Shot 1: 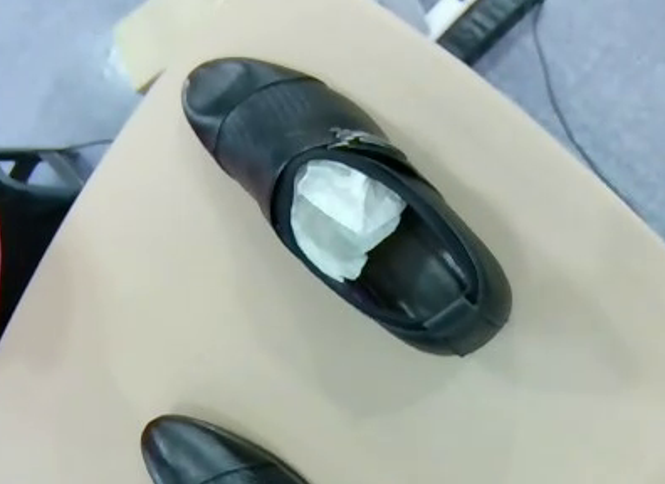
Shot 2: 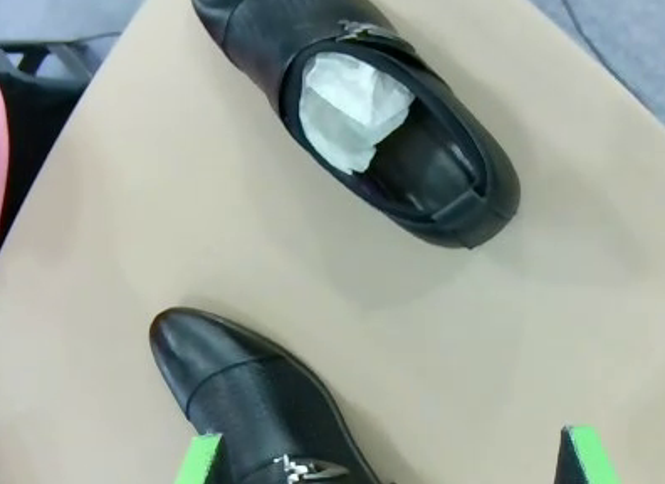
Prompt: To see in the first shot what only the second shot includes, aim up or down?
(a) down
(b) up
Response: (a)

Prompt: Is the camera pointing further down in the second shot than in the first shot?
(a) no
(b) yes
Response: (b)

